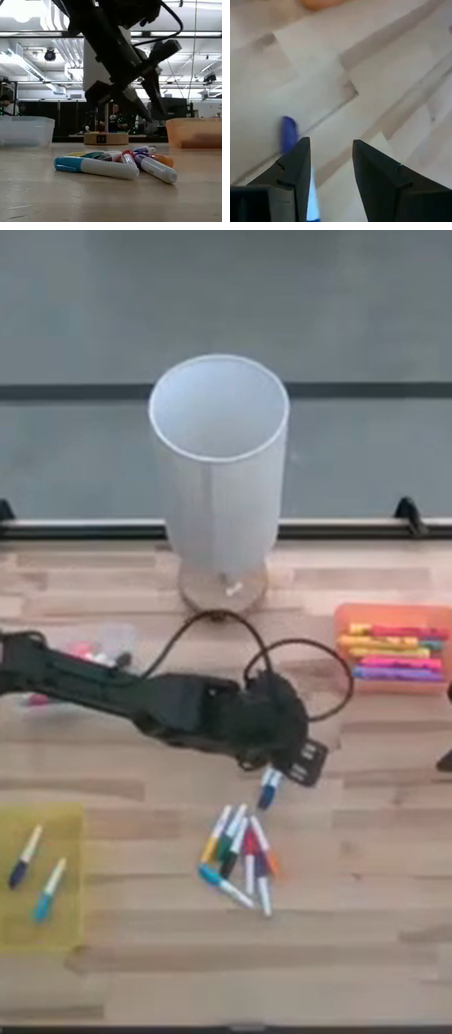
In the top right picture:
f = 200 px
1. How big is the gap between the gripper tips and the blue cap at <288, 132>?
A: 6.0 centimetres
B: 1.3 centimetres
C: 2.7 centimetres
A
